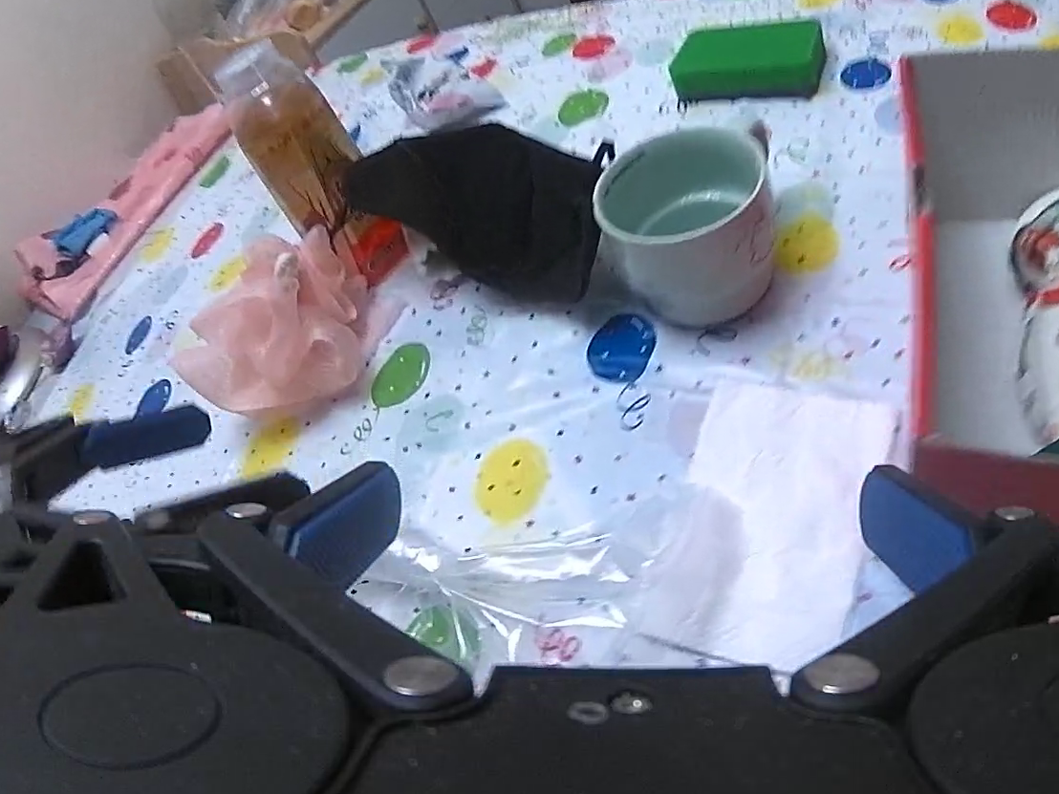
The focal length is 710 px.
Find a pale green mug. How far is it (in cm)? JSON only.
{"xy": [693, 237], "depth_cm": 29.8}
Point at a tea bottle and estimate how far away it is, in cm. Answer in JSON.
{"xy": [296, 151], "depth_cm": 39.1}
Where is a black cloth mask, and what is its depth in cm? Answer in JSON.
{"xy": [487, 213], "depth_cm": 41.0}
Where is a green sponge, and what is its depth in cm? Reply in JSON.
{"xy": [747, 60], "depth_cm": 46.5}
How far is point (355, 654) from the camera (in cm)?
6.1
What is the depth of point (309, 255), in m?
0.40
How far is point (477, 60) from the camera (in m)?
0.66
